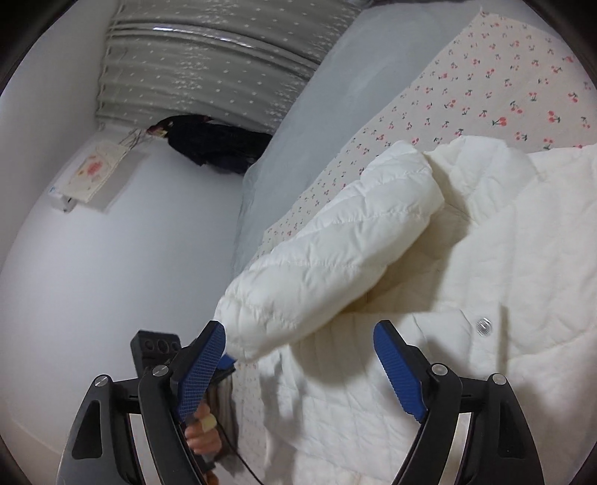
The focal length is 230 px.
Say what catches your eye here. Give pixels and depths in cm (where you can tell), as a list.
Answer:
- hanging black garment (216, 146): 198.8 cm
- jacket (504, 261)
- white wall (93, 280)
- snap button (484, 327): 10.0 cm

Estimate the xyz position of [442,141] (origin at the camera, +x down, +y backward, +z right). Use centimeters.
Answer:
(-12.9, -18.9, 15.4)

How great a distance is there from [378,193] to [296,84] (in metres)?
2.259

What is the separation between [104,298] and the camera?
1219 mm

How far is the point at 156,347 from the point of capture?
23.2cm

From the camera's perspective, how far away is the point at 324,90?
0.681 meters

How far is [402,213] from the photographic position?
148 mm

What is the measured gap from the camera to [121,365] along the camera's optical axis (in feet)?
3.590

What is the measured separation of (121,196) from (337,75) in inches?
79.80

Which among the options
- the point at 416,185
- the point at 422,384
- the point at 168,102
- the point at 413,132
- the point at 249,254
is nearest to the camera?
the point at 422,384

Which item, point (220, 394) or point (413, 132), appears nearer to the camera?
point (413, 132)

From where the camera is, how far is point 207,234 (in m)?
1.873

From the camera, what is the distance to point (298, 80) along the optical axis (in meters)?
1.678

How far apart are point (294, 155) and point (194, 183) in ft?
5.606

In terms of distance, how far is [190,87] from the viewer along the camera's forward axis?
164.2cm

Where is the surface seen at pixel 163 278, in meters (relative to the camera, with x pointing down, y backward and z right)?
(0.131, -1.526, -1.034)

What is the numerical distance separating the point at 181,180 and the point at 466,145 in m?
2.376

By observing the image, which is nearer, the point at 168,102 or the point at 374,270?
the point at 374,270
